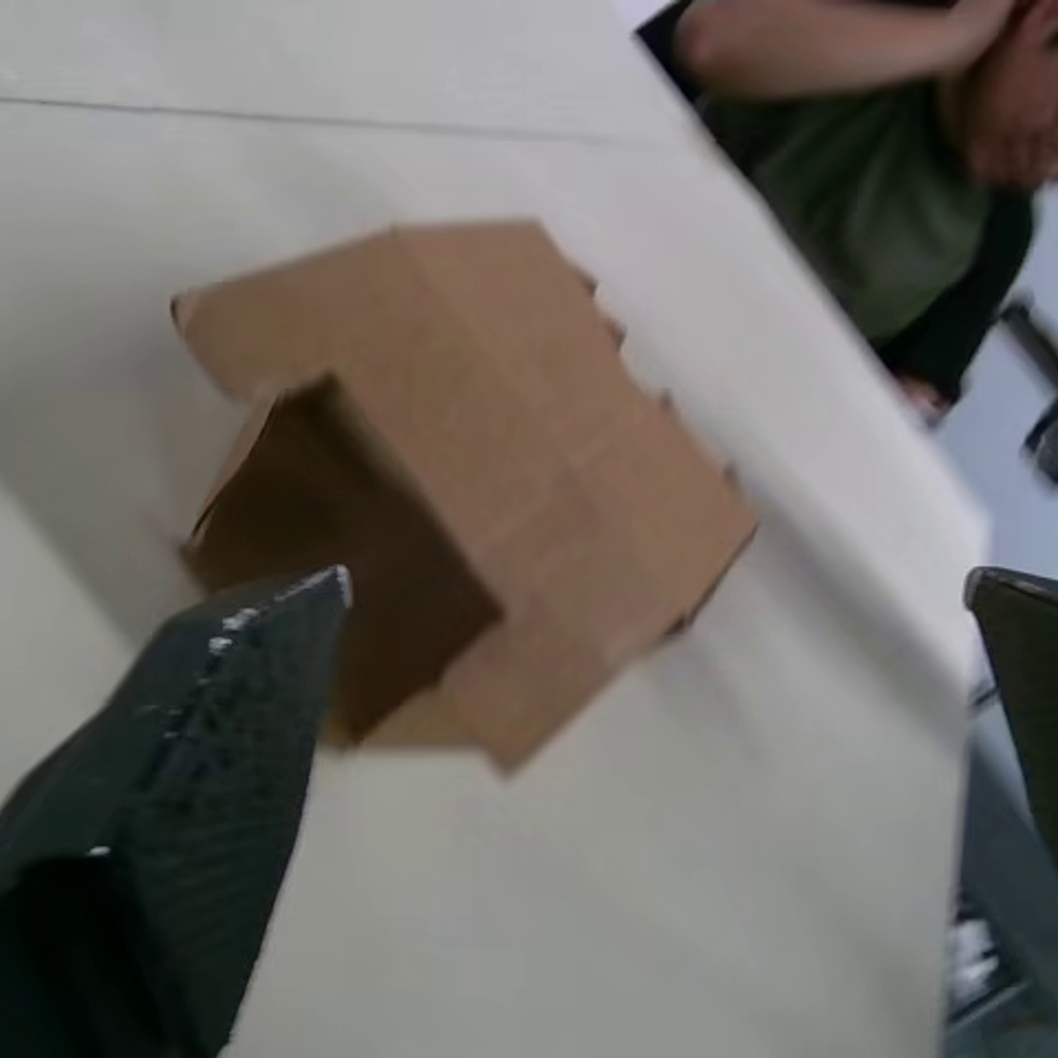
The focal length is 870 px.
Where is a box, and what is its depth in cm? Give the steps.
Position in the image: (450, 439)
Edge pixels: (261, 274), (607, 680)
Size in pixels = sqrt((607 - 261)**2 + (680 - 274)**2) = 533 px
Actual size ~ 10.1 cm
Depth = focal length * actual size / size in pixels = 870 * 10.1 / 533 = 16.5 cm
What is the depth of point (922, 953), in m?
0.298
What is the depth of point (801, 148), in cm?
91.9
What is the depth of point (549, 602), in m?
0.170
